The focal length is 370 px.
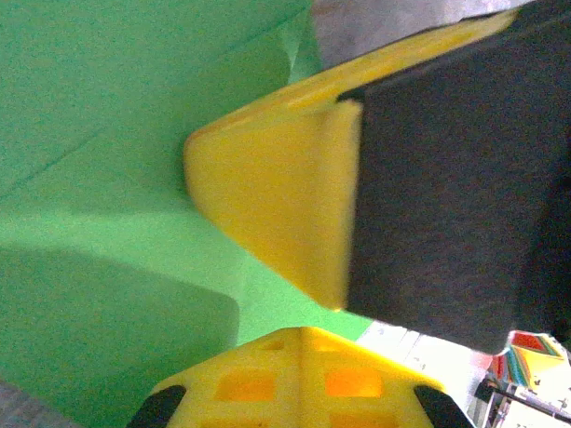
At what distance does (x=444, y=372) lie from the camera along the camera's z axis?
376mm

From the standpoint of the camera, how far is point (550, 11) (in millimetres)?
50

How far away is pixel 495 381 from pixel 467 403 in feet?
0.34

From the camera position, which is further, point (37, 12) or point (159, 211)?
point (159, 211)

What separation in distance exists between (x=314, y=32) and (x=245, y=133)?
2.01 inches

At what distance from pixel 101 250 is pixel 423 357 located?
0.28m

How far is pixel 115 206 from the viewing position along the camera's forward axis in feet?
0.23

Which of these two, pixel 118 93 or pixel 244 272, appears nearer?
pixel 118 93

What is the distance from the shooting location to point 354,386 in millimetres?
72

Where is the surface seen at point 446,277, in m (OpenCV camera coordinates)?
(0.027, 0.011, 0.060)

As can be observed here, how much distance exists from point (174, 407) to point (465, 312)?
51 millimetres

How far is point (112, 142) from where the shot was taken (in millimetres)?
66

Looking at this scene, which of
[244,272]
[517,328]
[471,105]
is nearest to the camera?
[471,105]

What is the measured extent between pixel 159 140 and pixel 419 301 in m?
0.06

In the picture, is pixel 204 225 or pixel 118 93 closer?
pixel 118 93

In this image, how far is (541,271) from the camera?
0.07 m

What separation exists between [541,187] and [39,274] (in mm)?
83

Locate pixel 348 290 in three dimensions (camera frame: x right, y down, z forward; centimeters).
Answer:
(1.1, 1.3, 6.1)

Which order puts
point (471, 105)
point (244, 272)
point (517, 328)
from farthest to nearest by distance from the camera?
point (244, 272), point (517, 328), point (471, 105)

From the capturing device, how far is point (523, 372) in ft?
2.00

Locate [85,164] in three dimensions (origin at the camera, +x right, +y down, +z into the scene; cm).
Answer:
(-3.5, -0.9, 6.4)

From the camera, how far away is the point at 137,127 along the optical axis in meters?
0.07

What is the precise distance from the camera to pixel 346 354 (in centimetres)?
7.4
